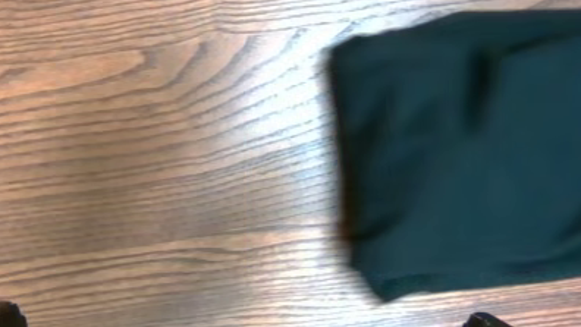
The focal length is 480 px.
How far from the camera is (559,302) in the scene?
332 millimetres

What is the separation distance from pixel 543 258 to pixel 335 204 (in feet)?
0.46

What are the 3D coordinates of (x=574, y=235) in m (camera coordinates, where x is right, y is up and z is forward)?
(0.180, -0.046, 0.321)

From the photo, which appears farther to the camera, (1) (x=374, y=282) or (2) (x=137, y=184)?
(1) (x=374, y=282)

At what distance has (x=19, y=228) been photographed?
0.29 meters

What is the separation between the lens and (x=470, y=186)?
1.026 ft

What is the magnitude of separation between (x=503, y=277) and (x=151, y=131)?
246 millimetres

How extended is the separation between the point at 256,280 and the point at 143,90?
0.462 feet

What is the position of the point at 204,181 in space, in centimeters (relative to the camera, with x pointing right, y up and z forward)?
(-5.5, -1.1, 29.9)

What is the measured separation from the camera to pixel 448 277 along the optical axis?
31.8 cm

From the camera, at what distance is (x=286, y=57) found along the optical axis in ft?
0.98

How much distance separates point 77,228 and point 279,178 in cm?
13.3

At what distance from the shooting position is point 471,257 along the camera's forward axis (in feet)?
1.03

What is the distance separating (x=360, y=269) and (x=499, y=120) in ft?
0.42

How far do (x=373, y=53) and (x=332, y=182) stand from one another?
3.33 inches

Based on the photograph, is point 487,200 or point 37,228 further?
point 487,200

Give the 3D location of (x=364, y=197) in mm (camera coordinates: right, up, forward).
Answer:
(46, -22, 310)

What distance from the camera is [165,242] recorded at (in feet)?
0.98

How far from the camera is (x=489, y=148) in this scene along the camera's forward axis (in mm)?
312

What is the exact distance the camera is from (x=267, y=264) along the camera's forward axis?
1.009 feet
